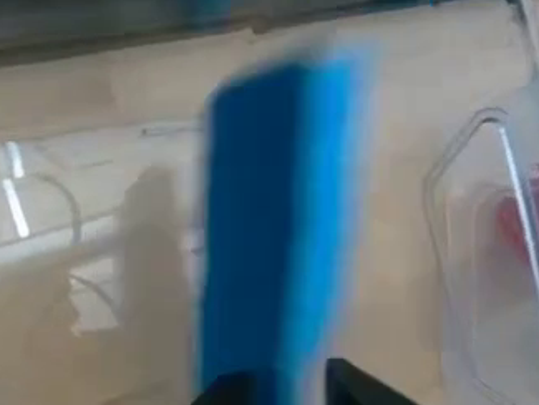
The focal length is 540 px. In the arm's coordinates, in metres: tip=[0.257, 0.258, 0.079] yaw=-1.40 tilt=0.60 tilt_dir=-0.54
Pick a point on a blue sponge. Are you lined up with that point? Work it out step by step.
Blue sponge: pixel (272, 279)
Spot straight below the gripper: (168, 359)
Offset right in the image: about -0.008 m (measured parallel to the ground, though from here the point appears right of the landing spot)
Offset up in the image: about 0.019 m
Image right, in the arm's axes = (cos(yaw), sin(yaw)) = (cos(-1.40), sin(-1.40)) = (0.170, -0.985)
Image up, in the arm's axes = (-sin(yaw), cos(yaw)) = (0.985, 0.170)
Move = offset right * image right + offset up * image up = -0.008 * (0.170, -0.985) + 0.019 * (0.985, 0.170) = (0.017, 0.011) m
Target = tip + move = (0.257, 0.258) + (0.017, 0.011) = (0.274, 0.269) m
Length of the move = sqrt(0.017^2 + 0.011^2) = 0.02025 m
Lined up (within 0.02 m)? 0.02025 >= 0.02, so no
